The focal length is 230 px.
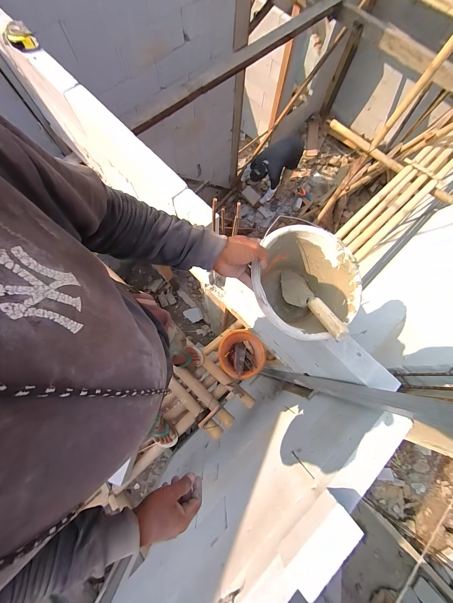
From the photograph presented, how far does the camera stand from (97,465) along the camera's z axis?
24.9 cm

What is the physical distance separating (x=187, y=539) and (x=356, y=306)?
108.0 cm

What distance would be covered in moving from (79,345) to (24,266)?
74 mm

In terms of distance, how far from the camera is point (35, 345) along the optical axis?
0.524 feet

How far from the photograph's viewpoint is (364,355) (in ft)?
2.129

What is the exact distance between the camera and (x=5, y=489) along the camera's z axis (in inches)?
5.97

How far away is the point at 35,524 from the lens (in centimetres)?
18.4

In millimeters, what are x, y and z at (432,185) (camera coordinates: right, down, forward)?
(1658, -938, 1847)

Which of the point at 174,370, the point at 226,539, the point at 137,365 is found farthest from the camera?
the point at 174,370

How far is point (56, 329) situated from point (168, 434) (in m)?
1.314

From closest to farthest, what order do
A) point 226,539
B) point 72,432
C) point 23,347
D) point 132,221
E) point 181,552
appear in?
point 23,347 < point 72,432 < point 132,221 < point 226,539 < point 181,552

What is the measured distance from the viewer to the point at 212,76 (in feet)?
6.470

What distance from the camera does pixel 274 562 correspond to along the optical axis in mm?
506

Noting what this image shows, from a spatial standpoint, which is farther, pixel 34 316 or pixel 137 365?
pixel 137 365

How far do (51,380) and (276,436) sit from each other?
1051mm

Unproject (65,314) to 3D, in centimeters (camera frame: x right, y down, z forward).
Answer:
(-12.9, 1.0, 18.4)

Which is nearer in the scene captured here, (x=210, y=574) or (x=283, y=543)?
(x=283, y=543)

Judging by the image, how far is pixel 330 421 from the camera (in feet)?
2.506

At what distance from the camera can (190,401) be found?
4.419 ft

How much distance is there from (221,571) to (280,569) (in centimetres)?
25.2

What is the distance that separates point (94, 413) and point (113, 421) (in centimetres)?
3.8

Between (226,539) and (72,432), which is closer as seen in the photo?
(72,432)

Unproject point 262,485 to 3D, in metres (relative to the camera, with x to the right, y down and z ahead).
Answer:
(0.126, 0.643, 0.800)
